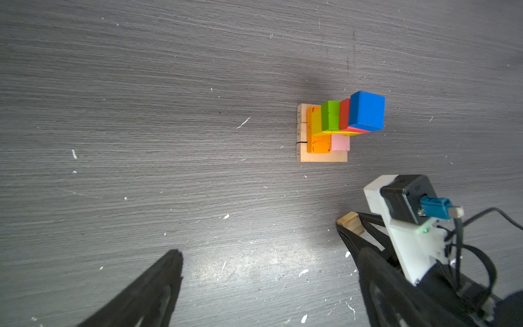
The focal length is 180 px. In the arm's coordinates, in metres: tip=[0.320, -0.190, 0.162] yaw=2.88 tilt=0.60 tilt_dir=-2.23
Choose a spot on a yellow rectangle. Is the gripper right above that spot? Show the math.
Yellow rectangle: at (316, 121)
Spot straight below the gripper: (235, 207)
Gap right in the image: about 0.092 m
Gap up in the image: about 0.100 m
Image right, in the arm's axes = (cos(yaw), sin(yaw)) = (cos(2.88), sin(2.88)) = (-0.966, 0.259)
Image up, in the arm's axes = (-sin(yaw), cos(yaw)) = (-0.259, -0.966)
Move = gap right * image right + gap up * image up = 0.092 * (-0.966, 0.259) + 0.100 * (-0.259, -0.966) = (-0.115, -0.073) m
New position = tip + move = (0.320, -0.190) + (-0.115, -0.073) = (0.205, -0.263) m
Length of the move = sqrt((-0.115)^2 + (-0.073)^2) = 0.136 m
Lined up (within 0.02 m)? 0.136 >= 0.02, so no
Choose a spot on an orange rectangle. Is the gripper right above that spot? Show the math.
Orange rectangle: at (321, 144)
Spot straight below the gripper: (235, 207)
Gap right in the image: about 0.107 m
Gap up in the image: about 0.076 m
Image right, in the arm's axes = (cos(yaw), sin(yaw)) = (cos(2.88), sin(2.88)) = (-0.966, 0.259)
Image up, in the arm's axes = (-sin(yaw), cos(yaw)) = (-0.259, -0.966)
Move = gap right * image right + gap up * image up = 0.107 * (-0.966, 0.259) + 0.076 * (-0.259, -0.966) = (-0.123, -0.046) m
New position = tip + move = (0.320, -0.190) + (-0.123, -0.046) = (0.197, -0.236) m
Length of the move = sqrt((-0.123)^2 + (-0.046)^2) = 0.131 m
Lined up (within 0.02 m)? 0.131 >= 0.02, so no
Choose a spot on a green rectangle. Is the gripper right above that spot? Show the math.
Green rectangle: at (330, 114)
Spot straight below the gripper: (235, 207)
Gap right in the image: about 0.092 m
Gap up in the image: about 0.100 m
Image right, in the arm's axes = (cos(yaw), sin(yaw)) = (cos(2.88), sin(2.88)) = (-0.966, 0.259)
Image up, in the arm's axes = (-sin(yaw), cos(yaw)) = (-0.259, -0.966)
Move = gap right * image right + gap up * image up = 0.092 * (-0.966, 0.259) + 0.100 * (-0.259, -0.966) = (-0.115, -0.073) m
New position = tip + move = (0.320, -0.190) + (-0.115, -0.073) = (0.205, -0.263) m
Length of the move = sqrt((-0.115)^2 + (-0.073)^2) = 0.136 m
Lined up (within 0.02 m)? 0.136 >= 0.02, so no
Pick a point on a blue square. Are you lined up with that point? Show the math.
Blue square: at (366, 112)
Spot straight below the gripper: (235, 207)
Gap right in the image: about 0.110 m
Gap up in the image: about 0.096 m
Image right, in the arm's axes = (cos(yaw), sin(yaw)) = (cos(2.88), sin(2.88)) = (-0.966, 0.259)
Image up, in the arm's axes = (-sin(yaw), cos(yaw)) = (-0.259, -0.966)
Move = gap right * image right + gap up * image up = 0.110 * (-0.966, 0.259) + 0.096 * (-0.259, -0.966) = (-0.131, -0.064) m
New position = tip + move = (0.320, -0.190) + (-0.131, -0.064) = (0.189, -0.254) m
Length of the move = sqrt((-0.131)^2 + (-0.064)^2) = 0.146 m
Lined up (within 0.02 m)? 0.146 >= 0.02, so no
